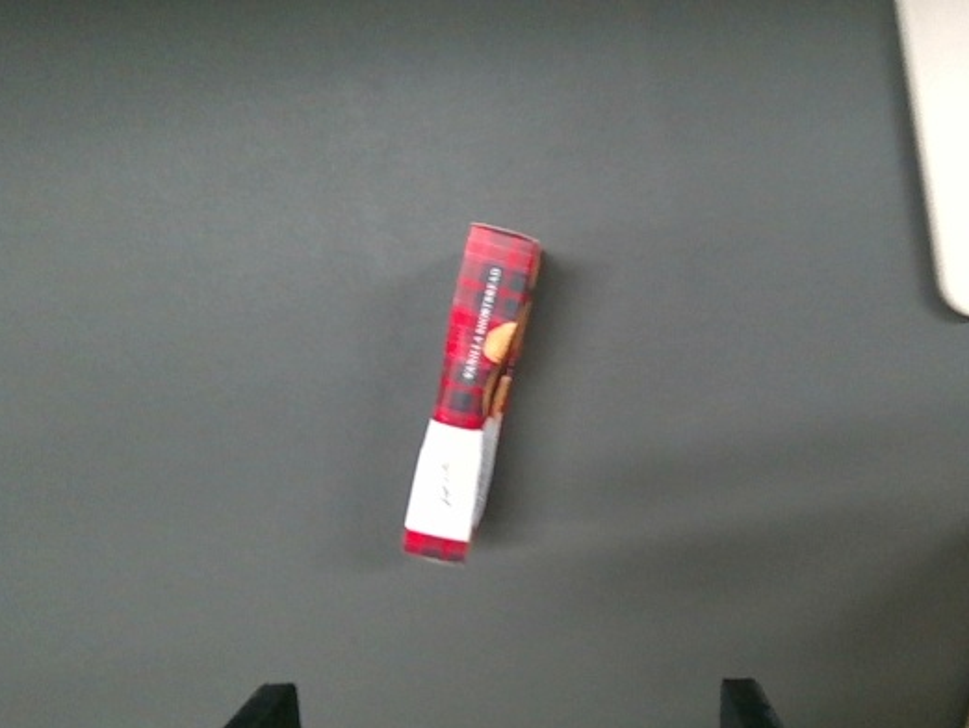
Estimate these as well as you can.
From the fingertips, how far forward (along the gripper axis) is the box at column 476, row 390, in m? ~0.282 meters
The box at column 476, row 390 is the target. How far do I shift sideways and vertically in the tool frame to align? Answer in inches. 1.4 inches to the left; 1.8 inches up
